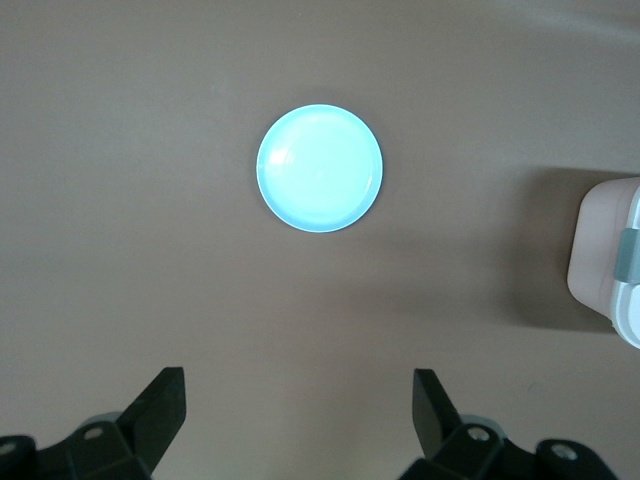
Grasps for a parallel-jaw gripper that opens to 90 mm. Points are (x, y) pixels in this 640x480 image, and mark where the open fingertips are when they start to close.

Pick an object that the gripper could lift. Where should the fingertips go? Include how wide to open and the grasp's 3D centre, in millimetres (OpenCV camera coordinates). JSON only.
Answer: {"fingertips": [[244, 157], [296, 151]], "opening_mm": 78, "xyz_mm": [-78, -133, 577]}

